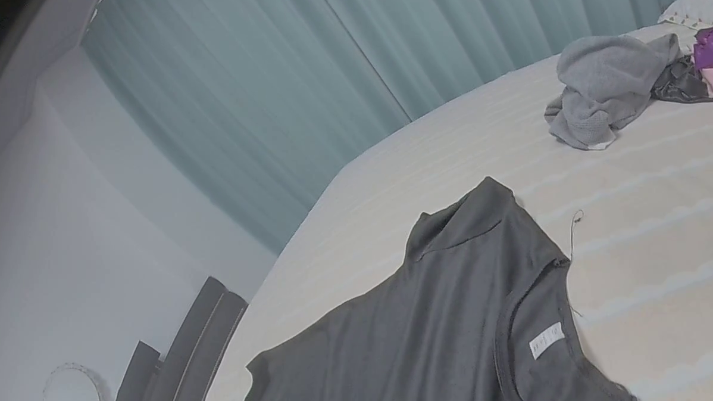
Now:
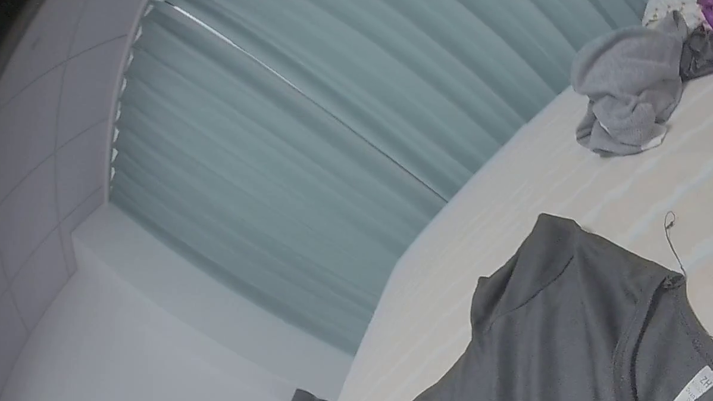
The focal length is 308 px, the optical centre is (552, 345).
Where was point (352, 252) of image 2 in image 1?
[300, 145]
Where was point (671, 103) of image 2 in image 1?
[630, 116]
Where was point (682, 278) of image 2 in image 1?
[568, 262]
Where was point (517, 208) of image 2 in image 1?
[473, 157]
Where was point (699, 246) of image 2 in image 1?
[589, 242]
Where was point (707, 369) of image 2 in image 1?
[559, 325]
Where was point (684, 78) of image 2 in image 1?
[652, 96]
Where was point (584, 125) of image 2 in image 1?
[554, 104]
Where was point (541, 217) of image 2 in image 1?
[487, 179]
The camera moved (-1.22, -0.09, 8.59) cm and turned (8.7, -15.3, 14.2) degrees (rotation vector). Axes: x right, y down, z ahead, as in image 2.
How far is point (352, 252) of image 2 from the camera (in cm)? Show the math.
Match in image 1: (300, 145)
Lens distortion: too large to triangulate
Depth by eye ≈ 168.4 cm
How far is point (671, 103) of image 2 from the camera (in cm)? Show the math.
Match in image 1: (630, 116)
Lens distortion: too large to triangulate
Depth by eye ≈ 33.2 cm
